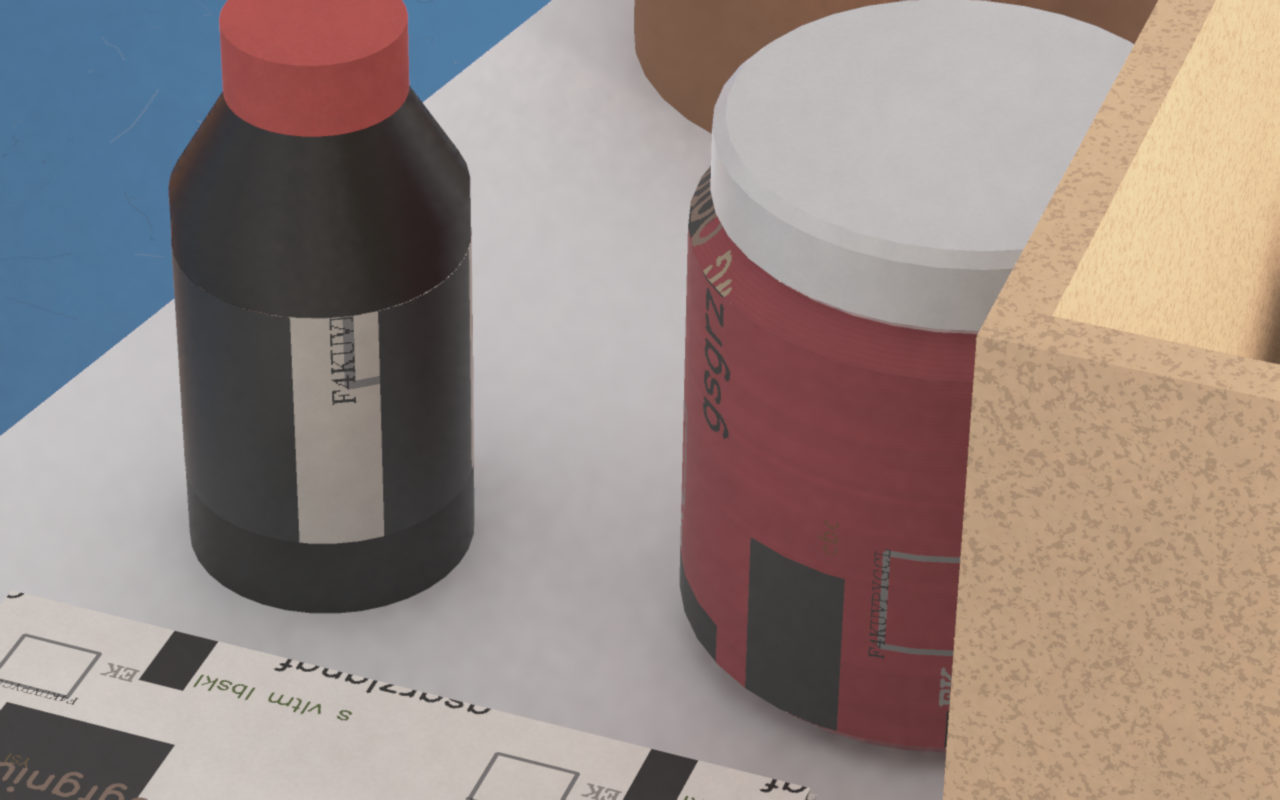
### Depth to the bottle located at [324, 315], please. Measure in cm.
About 67 cm.

### Between the point at [1021, 509] and the point at [761, 495], which is nearer the lens?
The point at [1021, 509], by the look of it.

### Need depth of the point at [1128, 622] from the camera. Measure in cm.
Approximately 40 cm.

### The point at [419, 29] is further than the point at [780, 134] by how much? Measure in cm.
About 144 cm further away.

